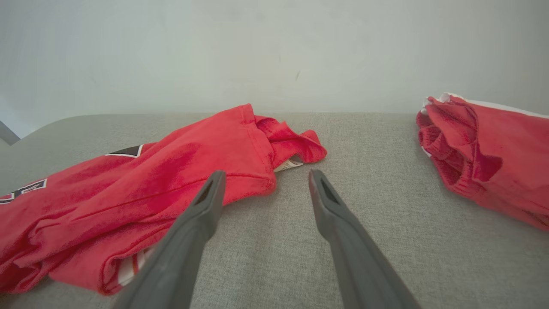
distance from the spot at pixel (468, 291) to the small white care tag near (288, 165)?
A) 9 cm
B) 6 cm
C) 3 cm
D) 15 cm
D

How far does the camera sit from the small white care tag near (288, 165)?
A) 43 cm
B) 9 cm
C) 20 cm
D) 93 cm
C

Estimate how far from the lens the spot at pixel (84, 278) is.
A) 6 cm
B) 13 cm
B

